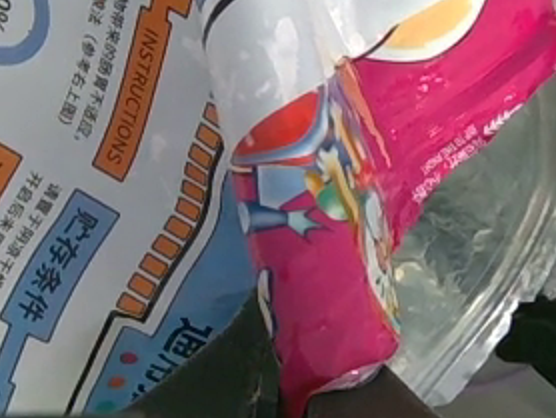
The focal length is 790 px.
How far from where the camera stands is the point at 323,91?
10.0cm

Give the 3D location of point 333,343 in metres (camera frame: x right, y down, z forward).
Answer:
(0.007, 0.016, 0.092)

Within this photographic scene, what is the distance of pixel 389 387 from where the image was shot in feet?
0.29

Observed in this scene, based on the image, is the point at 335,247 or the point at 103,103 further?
the point at 103,103

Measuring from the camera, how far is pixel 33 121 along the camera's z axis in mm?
170

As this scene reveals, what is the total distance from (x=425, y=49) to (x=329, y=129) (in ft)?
0.14

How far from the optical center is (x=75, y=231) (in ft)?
0.55

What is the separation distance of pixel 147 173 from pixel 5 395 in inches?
2.22

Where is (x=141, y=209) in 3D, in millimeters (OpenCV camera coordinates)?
(-28, 0, 164)

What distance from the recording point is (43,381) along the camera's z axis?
0.17m

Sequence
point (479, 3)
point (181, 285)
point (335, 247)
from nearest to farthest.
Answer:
point (335, 247), point (479, 3), point (181, 285)

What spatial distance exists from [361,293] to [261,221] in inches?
0.59

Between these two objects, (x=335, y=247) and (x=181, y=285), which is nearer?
(x=335, y=247)

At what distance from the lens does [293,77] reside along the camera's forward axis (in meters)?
0.10

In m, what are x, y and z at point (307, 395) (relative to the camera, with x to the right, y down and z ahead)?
(0.003, 0.021, 0.089)

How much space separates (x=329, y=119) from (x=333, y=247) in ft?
0.06

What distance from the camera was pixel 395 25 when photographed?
0.13 metres

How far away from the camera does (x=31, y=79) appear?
17.0 cm

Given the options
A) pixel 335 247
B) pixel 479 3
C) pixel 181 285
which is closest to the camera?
pixel 335 247

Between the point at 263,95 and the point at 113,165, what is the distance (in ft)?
0.25

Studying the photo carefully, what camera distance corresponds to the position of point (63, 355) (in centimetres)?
16.9

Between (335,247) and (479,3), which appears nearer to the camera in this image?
(335,247)

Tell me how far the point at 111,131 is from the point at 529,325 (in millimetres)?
489
